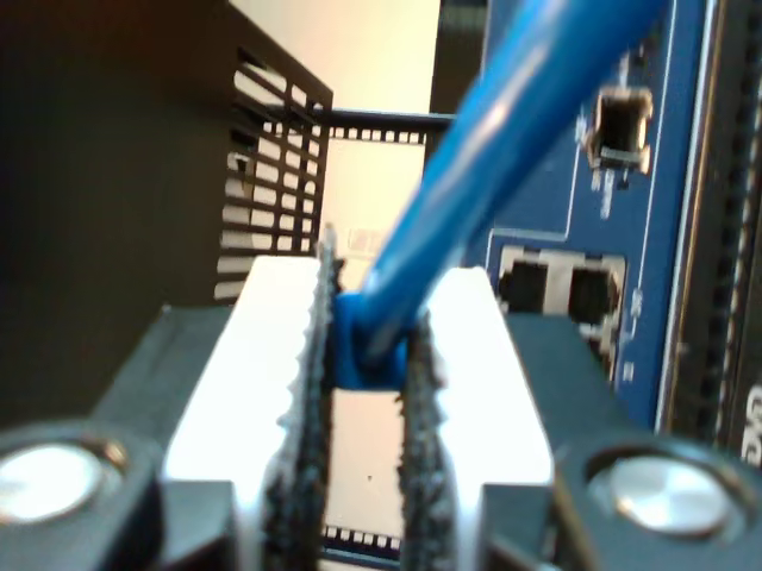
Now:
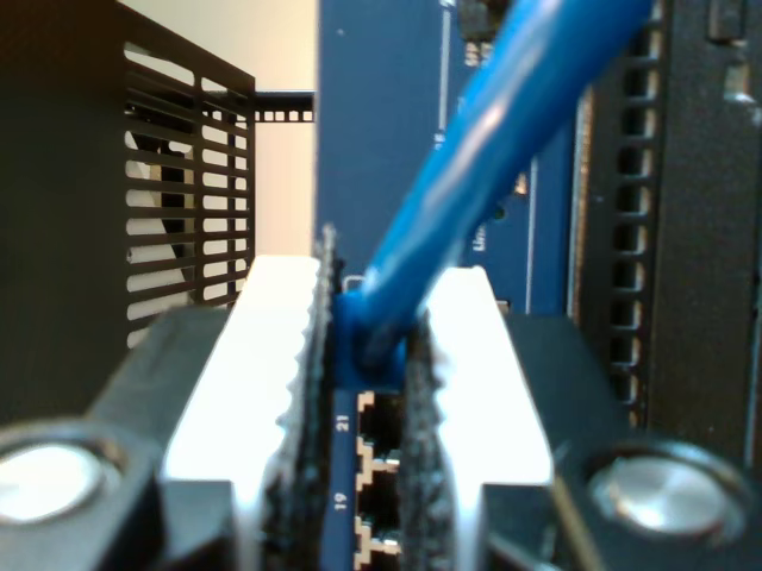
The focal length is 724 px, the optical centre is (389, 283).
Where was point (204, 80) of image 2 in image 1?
[293, 87]
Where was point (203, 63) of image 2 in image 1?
[294, 71]
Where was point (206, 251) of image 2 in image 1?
[279, 246]
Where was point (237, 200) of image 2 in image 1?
[305, 202]
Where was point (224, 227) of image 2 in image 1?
[293, 226]
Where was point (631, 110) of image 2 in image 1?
[744, 108]
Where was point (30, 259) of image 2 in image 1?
[150, 229]
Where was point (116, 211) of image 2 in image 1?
[216, 196]
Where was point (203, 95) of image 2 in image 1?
[291, 101]
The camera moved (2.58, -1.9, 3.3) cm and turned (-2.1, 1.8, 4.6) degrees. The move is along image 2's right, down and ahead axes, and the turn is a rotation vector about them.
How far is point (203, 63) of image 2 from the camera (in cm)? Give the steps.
Match in image 1: (294, 71)
Lens distortion: small
Without the rotation = (294, 71) rotated by (2.1, -1.8, -4.6) degrees = (251, 50)
Shift in x = 251 − 203 = 48 px
Pixels from centre = 251 − 389 = -138 px
Depth = (focal length × move right − pixels from centre × move ahead) ÷ shift = (724 × 2.58 − (-138) × 3.3) ÷ 48 = (1867.92 − (-455.4)) ÷ 48 = 2323.32 ÷ 48 = 48.4 cm
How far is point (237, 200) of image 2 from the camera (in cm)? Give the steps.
Match in image 1: (305, 202)
Lens distortion: small
Without the rotation = (305, 202) rotated by (2.1, -1.8, -4.6) degrees = (274, 183)
Shift in x = 274 − 237 = 37 px
Pixels from centre = 274 − 389 = -115 px
Depth = (focal length × move right − pixels from centre × move ahead) ÷ shift = (724 × 2.58 − (-115) × 3.3) ÷ 37 = (1867.92 − (-379.5)) ÷ 37 = 2247.42 ÷ 37 = 60.7 cm
